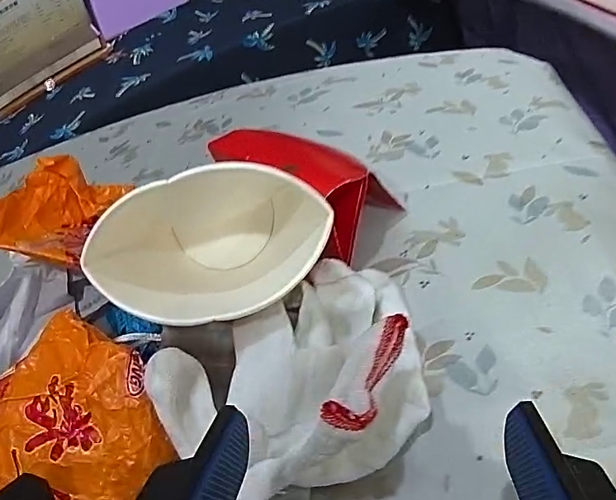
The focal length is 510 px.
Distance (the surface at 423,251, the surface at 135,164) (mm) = 244
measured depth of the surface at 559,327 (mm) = 191
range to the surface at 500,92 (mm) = 332
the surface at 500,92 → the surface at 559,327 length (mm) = 204
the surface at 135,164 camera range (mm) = 379
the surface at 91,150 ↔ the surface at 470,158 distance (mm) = 325
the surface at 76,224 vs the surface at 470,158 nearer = surface at 76,224
